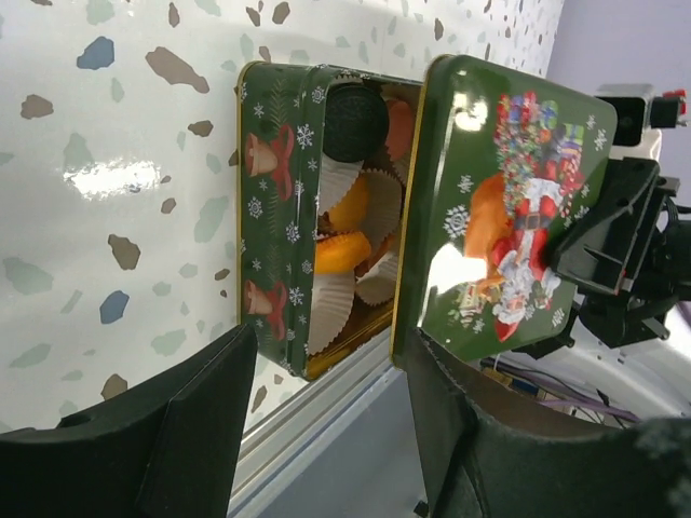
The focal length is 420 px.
Suppose the right side of the image were blacked out. Would the tin lid be hidden?
A. yes
B. no
Answer: A
If the image were cropped to keep only x >= width / 2, would the tin lid be cut out?
A. no
B. yes
Answer: A
Scrolling through this picture from its lower end, which of the paper cup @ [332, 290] or the tin lid do you come across first?
A. the paper cup
B. the tin lid
Answer: A
In a top-to-bottom list of what's in the photo, would the paper cup be placed ahead of the tin lid?
A. no
B. yes
Answer: A
